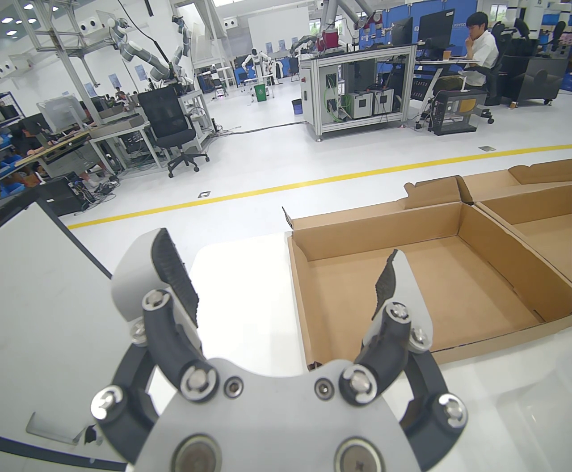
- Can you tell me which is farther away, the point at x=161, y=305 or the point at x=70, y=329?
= point at x=70, y=329
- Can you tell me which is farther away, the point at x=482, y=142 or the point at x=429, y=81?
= point at x=429, y=81
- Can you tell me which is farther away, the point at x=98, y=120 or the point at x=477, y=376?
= point at x=98, y=120
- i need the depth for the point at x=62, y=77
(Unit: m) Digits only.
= 3.29
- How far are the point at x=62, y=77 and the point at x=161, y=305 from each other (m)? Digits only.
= 5.68
